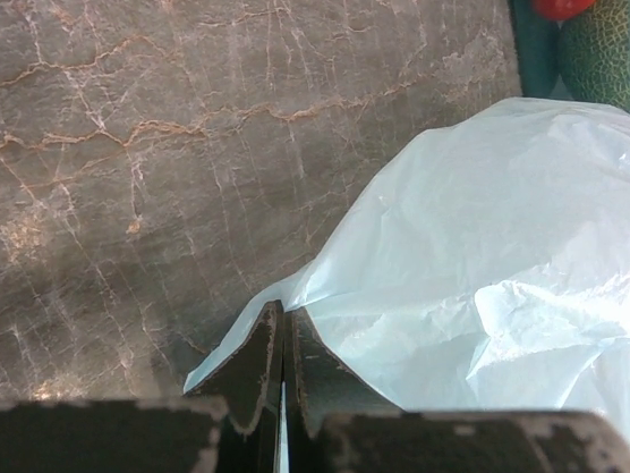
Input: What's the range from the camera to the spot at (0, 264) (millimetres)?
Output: The camera is 125 millimetres from the spot at (0, 264).
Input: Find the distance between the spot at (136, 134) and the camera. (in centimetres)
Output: About 15.2 centimetres.
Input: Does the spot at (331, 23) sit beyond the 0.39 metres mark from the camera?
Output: No.
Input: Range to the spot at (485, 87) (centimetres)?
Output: It's about 34.8 centimetres away.
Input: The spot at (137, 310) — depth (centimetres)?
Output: The spot at (137, 310) sits about 15.7 centimetres away.
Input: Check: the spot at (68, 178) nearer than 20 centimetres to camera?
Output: Yes.
